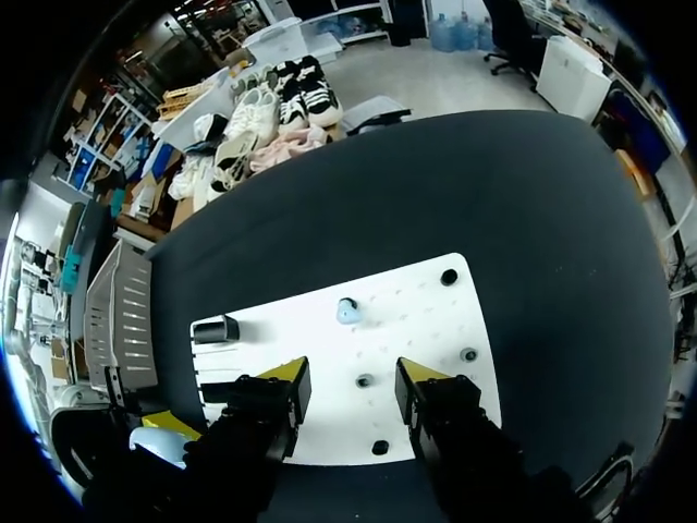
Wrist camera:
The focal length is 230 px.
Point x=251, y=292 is 0.000 m above the table.
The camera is 0.186 m above the table.
